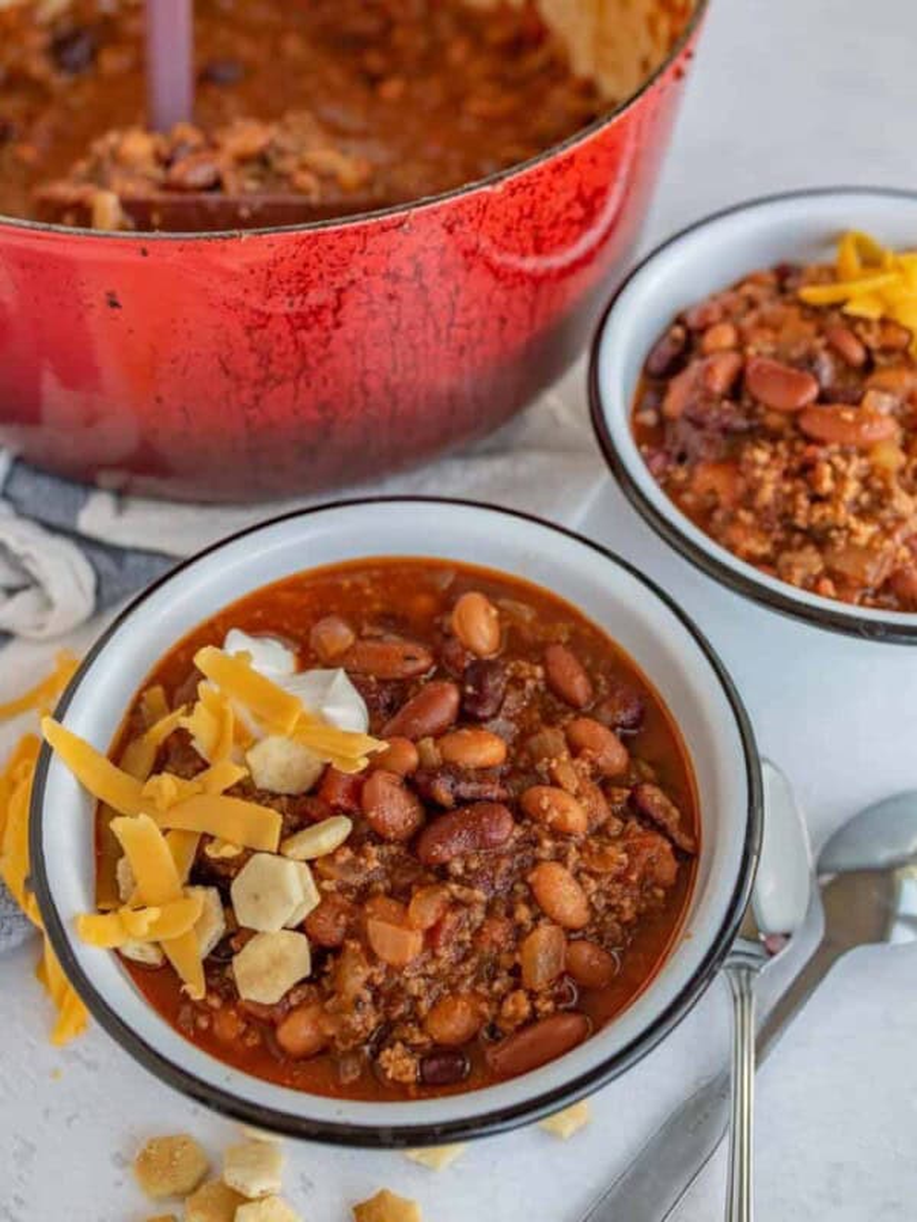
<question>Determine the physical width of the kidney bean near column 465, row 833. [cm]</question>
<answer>Somewhere near 0.9 centimeters.</answer>
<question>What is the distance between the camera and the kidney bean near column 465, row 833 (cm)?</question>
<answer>That's 50.6 centimeters.</answer>
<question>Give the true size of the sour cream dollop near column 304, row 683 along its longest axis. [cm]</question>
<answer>3.6 centimeters end to end.</answer>
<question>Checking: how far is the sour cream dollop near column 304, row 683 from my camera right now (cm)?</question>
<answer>The sour cream dollop near column 304, row 683 sits about 53.3 centimeters away.</answer>
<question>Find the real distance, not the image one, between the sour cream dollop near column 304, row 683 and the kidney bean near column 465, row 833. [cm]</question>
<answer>Looks like 5.3 centimeters.</answer>
